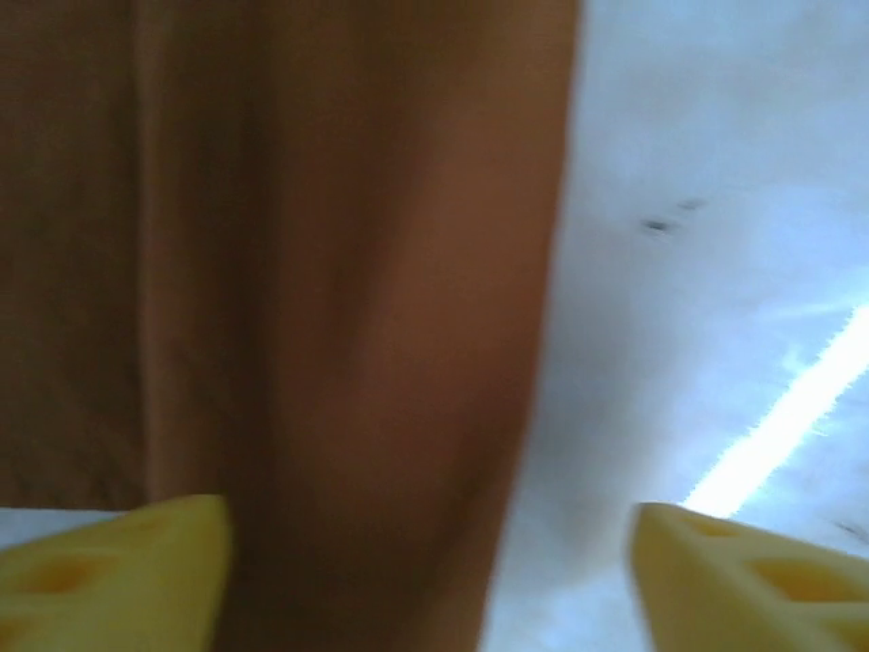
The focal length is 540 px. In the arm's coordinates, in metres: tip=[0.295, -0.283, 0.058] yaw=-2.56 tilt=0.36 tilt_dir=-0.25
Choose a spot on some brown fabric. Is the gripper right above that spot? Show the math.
Brown fabric: pixel (71, 433)
Spot straight below the gripper: (470, 439)
Gap right in the image ≈ -0.117 m
Gap up in the image ≈ -0.008 m
Image right, in the arm's axes = (cos(yaw), sin(yaw)) = (cos(-2.56), sin(-2.56)) = (-0.836, -0.549)
Image up, in the arm's axes = (-sin(yaw), cos(yaw)) = (0.549, -0.836)
Move = gap right × image right + gap up × image up = -0.117 × (-0.836, -0.549) + (-0.008) × (0.549, -0.836) = (0.093, 0.071) m
Target = tip + move = (0.295, -0.283) + (0.093, 0.071) = (0.388, -0.212) m
Length of the move = √(0.093² + 0.071²) = 0.117 m
Lined up (within 0.02 m)? 0.117 ≥ 0.02, so no
